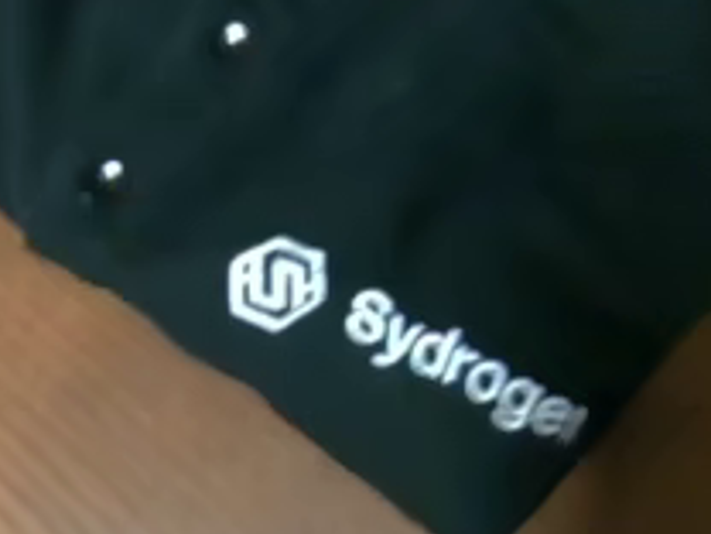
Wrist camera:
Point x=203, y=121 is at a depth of 0.274 m.
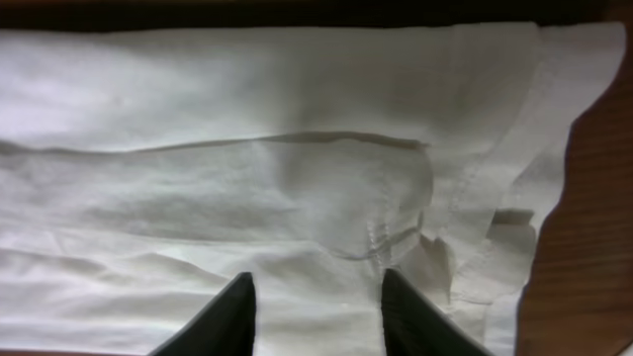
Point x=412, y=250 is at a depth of 0.113 m.
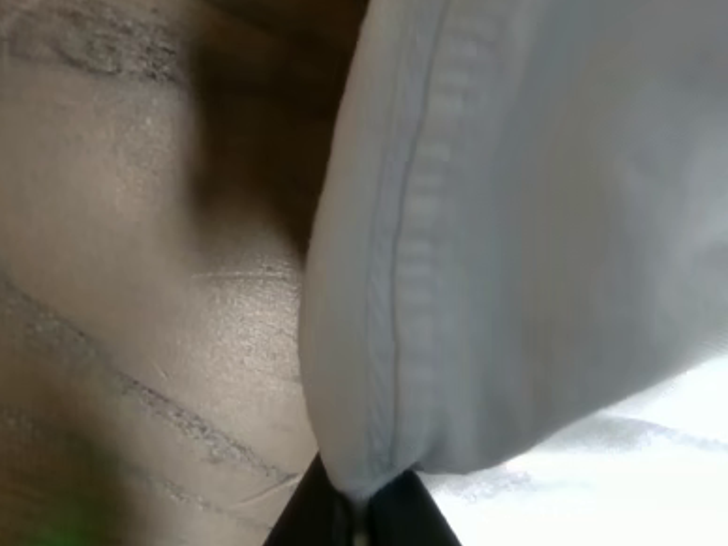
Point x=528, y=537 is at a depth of 0.128 m.
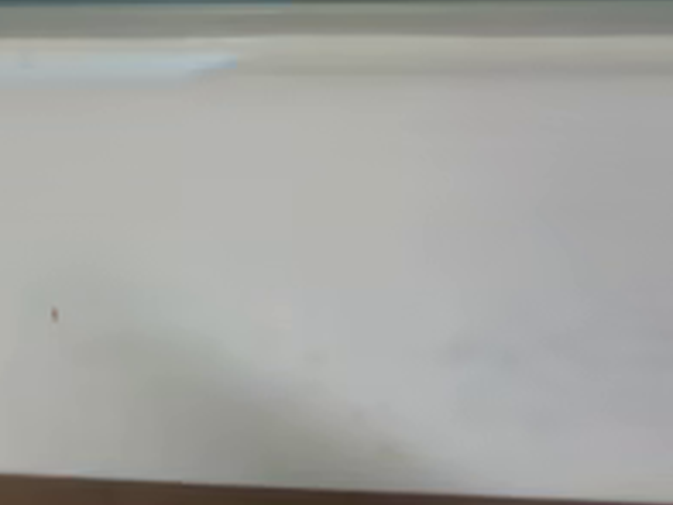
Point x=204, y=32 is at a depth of 0.634 m.
